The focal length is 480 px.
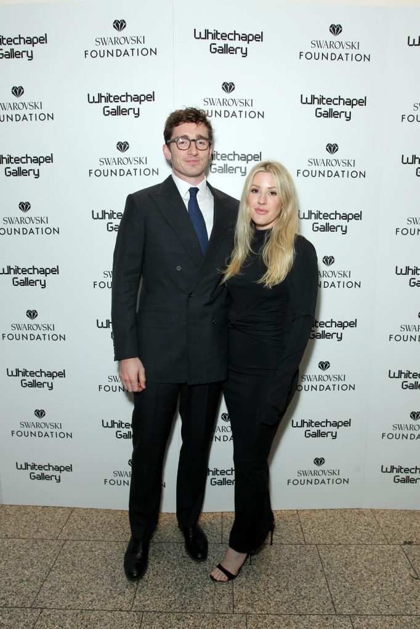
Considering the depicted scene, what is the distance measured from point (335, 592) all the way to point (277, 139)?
2.30m

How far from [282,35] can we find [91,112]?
1086 millimetres

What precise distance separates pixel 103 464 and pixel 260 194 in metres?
1.91

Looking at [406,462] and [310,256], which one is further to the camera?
[406,462]

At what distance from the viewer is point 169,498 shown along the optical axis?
2926 mm

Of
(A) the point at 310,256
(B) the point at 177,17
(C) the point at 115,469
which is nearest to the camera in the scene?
(A) the point at 310,256

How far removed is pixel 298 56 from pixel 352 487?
2521mm

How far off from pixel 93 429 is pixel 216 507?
90 centimetres

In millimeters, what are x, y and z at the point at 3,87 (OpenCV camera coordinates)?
(-1121, -1236, 2600)

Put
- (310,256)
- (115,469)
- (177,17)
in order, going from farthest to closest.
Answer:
(115,469) → (177,17) → (310,256)

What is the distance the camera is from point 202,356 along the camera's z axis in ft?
7.32

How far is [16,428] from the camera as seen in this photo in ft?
9.71

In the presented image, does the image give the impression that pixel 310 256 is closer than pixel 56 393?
Yes

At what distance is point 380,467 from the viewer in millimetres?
2979

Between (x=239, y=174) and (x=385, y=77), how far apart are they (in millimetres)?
923

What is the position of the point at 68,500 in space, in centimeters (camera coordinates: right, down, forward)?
(-89, 117, 300)

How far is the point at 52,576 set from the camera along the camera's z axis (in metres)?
2.34

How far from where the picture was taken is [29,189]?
2678 millimetres

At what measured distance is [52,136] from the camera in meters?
2.61

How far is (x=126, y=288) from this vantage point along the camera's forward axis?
2.22m

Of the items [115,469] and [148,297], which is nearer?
[148,297]

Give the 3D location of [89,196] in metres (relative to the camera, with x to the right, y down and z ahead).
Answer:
(-0.67, -0.66, 2.66)

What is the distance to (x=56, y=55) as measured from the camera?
8.34ft
